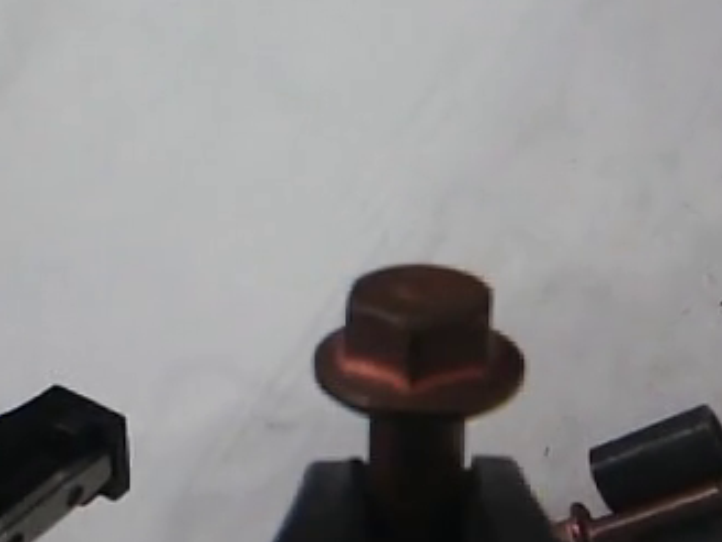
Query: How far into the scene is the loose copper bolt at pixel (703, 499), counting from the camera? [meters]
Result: 0.273 meters.
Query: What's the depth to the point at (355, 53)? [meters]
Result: 0.429 meters.
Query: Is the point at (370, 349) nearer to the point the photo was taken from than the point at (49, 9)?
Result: Yes.
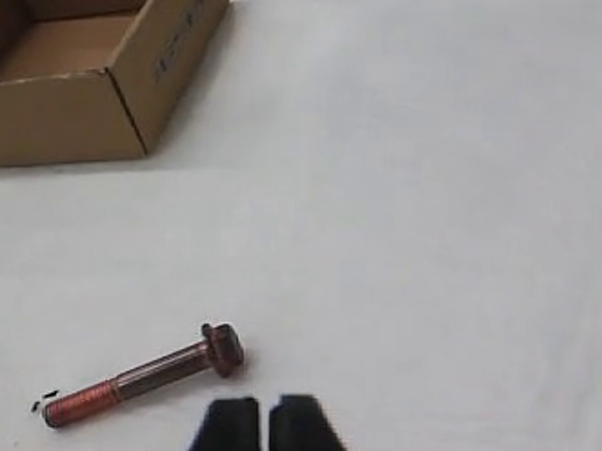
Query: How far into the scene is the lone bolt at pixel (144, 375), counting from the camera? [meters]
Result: 0.315 meters.
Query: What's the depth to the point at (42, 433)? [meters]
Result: 0.318 meters.
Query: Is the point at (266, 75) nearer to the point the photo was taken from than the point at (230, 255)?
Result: No.
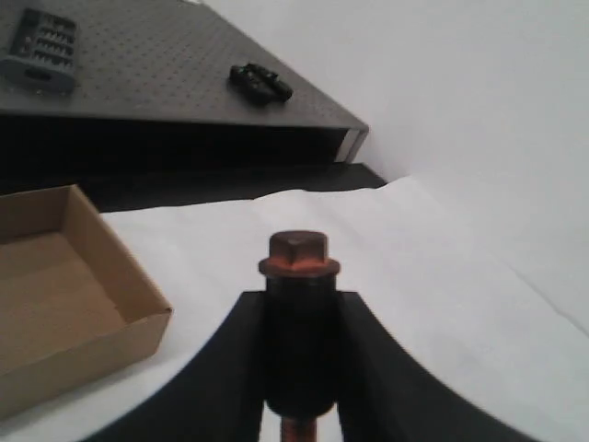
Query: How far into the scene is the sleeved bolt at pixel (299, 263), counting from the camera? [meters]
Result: 0.106 meters.
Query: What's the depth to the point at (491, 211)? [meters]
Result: 0.736 meters.
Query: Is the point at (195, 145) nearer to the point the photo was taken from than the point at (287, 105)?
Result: Yes.
